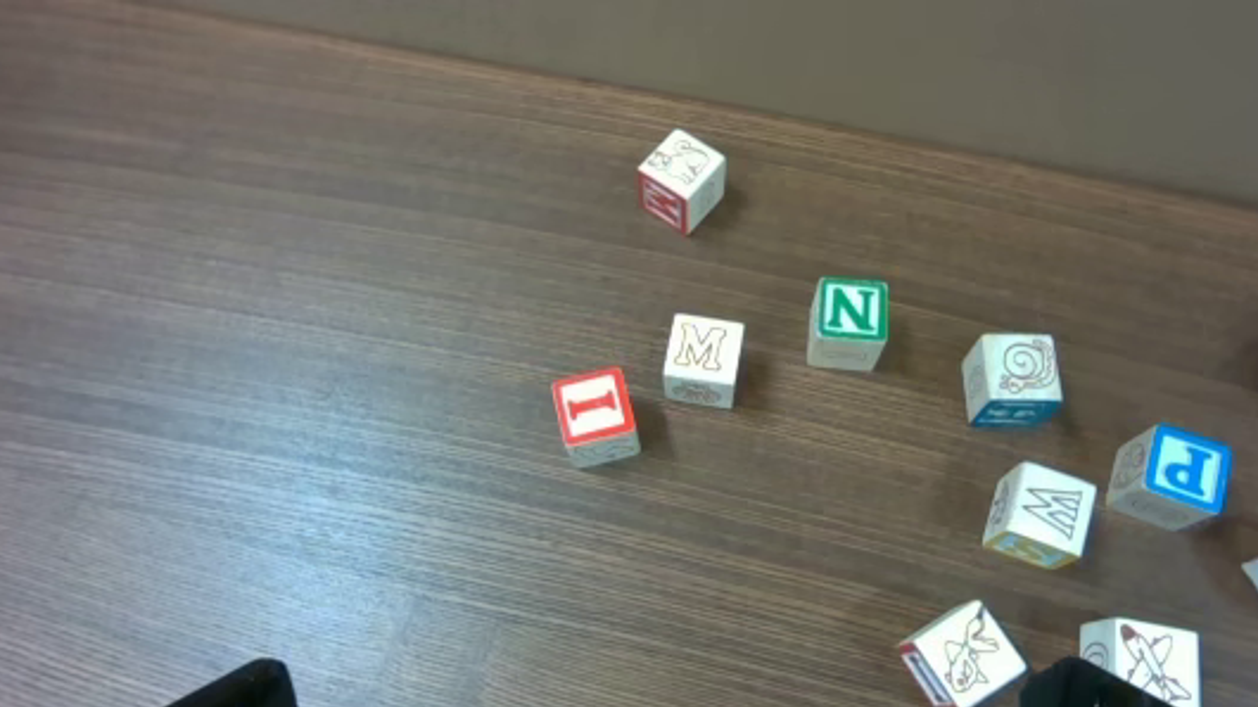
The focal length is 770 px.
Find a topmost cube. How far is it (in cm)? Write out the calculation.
Pixel: (680, 169)
Edge pixels: (653, 212), (711, 149)
Apparent size = sqrt((711 - 653)^2 + (212 - 149)^2) = 86 px
True size: about 4.0 cm
Depth = focal length * true size / apparent size = 770 * 4.0 / 86 = 35.8 cm
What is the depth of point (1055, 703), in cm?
9.3
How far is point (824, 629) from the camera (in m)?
0.313
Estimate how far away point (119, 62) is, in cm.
44.0
